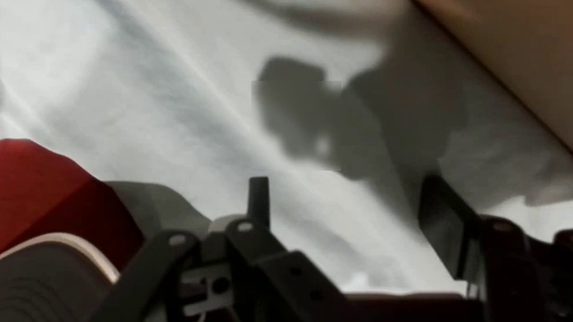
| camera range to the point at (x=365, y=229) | 20.9 cm |
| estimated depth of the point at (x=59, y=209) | 23.7 cm |
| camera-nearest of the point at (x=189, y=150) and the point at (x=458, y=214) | the point at (x=458, y=214) |
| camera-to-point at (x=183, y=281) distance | 10.5 cm |
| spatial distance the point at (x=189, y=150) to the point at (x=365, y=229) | 9.8 cm |
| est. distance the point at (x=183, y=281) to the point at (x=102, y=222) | 15.6 cm |
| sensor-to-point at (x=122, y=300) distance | 9.1 cm |
